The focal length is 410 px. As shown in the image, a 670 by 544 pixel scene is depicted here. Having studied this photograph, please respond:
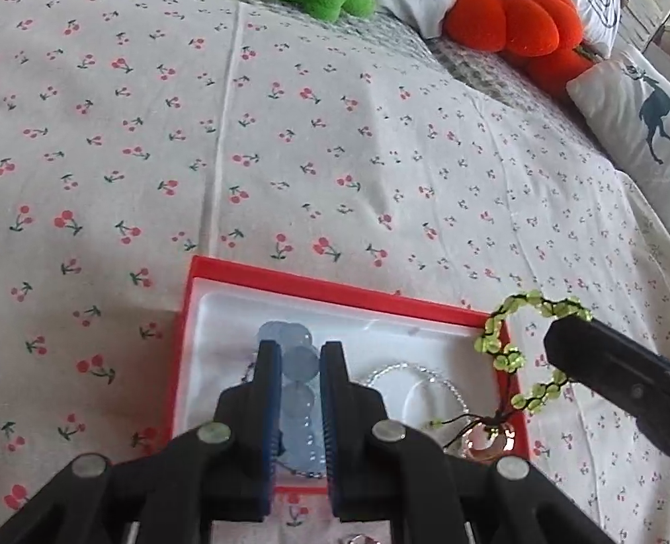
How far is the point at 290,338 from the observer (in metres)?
0.12

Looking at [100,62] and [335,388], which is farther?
[100,62]

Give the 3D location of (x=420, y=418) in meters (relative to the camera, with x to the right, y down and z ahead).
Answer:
(0.044, 0.074, 0.193)

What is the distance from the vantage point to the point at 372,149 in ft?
1.04

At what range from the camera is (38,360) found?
0.15 m

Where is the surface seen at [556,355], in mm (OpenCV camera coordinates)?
(74, 28, 119)

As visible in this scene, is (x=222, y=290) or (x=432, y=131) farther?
(x=432, y=131)

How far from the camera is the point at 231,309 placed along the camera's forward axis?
0.17 metres

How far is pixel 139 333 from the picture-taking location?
0.594 feet

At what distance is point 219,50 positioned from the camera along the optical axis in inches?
11.41

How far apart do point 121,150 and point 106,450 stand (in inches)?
7.35

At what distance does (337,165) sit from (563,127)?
1.779 feet

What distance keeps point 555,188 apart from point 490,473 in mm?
465

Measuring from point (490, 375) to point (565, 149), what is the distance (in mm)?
416

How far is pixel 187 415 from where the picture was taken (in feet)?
0.46

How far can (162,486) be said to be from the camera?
0.06 m

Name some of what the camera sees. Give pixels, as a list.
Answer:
- red jewelry box (197, 300)
- pale blue bead bracelet (299, 386)
- green bead bracelet (511, 353)
- clear bead bracelet (422, 376)

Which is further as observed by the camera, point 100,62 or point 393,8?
point 393,8
